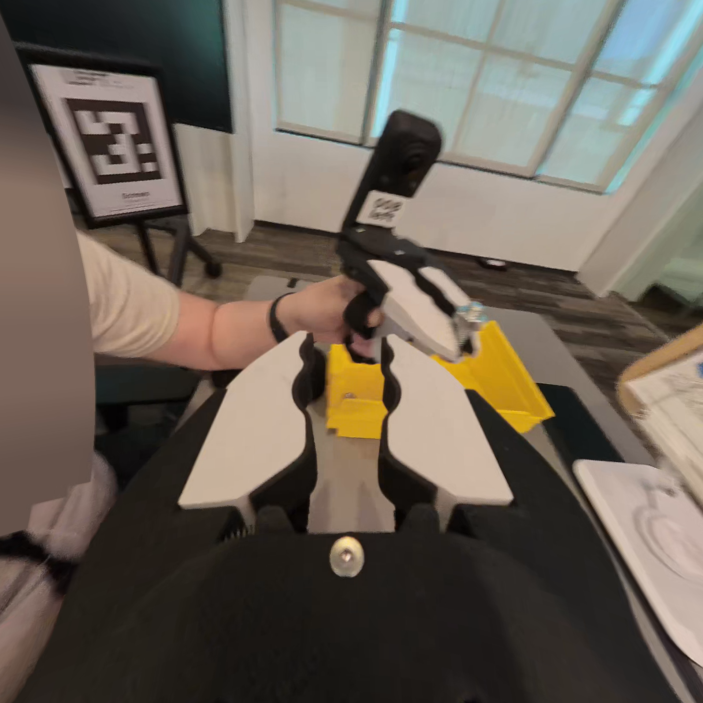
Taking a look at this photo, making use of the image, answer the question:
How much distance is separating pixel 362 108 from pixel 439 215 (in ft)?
3.495

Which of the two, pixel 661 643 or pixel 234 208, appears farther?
pixel 234 208

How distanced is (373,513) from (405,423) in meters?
0.334

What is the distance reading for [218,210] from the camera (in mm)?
2477

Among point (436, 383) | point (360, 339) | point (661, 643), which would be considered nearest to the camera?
point (436, 383)

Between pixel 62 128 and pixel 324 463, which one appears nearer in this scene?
pixel 324 463

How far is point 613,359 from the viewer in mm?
2062

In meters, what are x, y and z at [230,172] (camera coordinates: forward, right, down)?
(2.304, -0.948, -1.400)

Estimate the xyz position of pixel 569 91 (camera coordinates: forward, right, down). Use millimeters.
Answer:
(2223, 1646, -1958)

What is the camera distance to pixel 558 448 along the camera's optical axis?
0.479 m

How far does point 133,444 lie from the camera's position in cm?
50.0

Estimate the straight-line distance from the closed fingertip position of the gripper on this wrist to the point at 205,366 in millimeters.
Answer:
357

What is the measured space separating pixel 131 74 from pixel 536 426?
3.425ft

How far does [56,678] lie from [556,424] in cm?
63.0

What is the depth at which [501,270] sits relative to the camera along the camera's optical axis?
2940mm

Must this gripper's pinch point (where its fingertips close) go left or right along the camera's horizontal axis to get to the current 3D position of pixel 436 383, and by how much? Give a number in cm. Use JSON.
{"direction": "right", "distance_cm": 3.0}

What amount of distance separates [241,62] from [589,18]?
235.4 cm

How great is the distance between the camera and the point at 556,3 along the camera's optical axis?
1.936 metres

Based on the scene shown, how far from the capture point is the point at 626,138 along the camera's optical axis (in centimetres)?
239.8

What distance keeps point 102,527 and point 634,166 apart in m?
3.783

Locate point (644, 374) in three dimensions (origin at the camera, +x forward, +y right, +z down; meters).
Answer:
(0.387, 0.385, 0.030)

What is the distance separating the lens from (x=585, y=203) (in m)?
2.677

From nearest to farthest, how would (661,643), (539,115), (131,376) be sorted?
(661,643) < (131,376) < (539,115)

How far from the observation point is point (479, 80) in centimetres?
219.1

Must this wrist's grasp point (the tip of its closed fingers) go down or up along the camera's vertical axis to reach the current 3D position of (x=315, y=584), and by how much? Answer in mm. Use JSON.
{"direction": "down", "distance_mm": 43}

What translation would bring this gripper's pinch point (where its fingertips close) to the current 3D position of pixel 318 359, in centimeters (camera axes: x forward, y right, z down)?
(37.5, -5.7, 1.9)

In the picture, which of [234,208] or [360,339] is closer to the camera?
[360,339]
